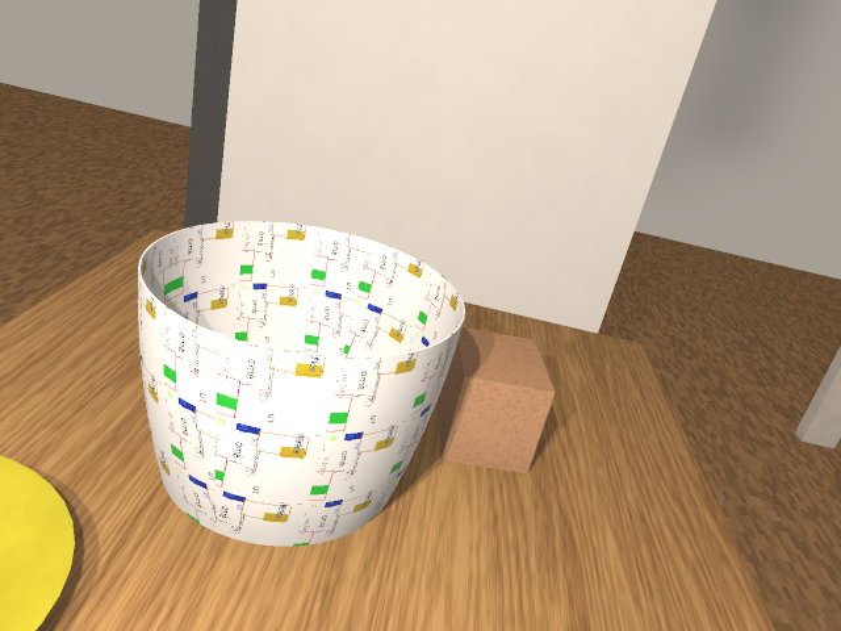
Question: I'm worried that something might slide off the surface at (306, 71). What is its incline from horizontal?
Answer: approximately 90 degrees

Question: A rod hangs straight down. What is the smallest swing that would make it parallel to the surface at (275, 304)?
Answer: approximately 7 degrees

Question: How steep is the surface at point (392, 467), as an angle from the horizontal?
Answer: approximately 80 degrees

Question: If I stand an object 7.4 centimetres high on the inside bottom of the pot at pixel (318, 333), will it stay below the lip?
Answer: yes

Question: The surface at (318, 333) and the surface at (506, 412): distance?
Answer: approximately 15.4 centimetres

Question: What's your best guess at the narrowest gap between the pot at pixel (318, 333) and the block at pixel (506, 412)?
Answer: approximately 2.7 centimetres

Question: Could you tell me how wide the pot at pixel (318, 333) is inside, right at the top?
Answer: approximately 18.9 centimetres

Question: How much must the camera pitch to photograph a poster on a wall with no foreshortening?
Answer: approximately 24 degrees

